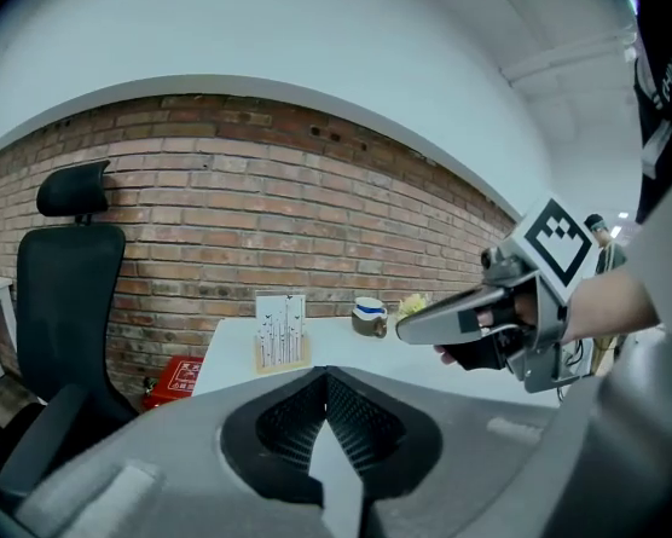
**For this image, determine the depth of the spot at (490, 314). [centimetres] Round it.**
12 cm.

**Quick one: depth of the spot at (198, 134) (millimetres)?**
428 mm.

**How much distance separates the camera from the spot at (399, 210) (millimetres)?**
743 mm.

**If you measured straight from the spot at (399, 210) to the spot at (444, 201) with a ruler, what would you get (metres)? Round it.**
0.32 m.

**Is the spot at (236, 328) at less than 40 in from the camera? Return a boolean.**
True

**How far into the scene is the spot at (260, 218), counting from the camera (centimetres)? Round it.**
55 cm.

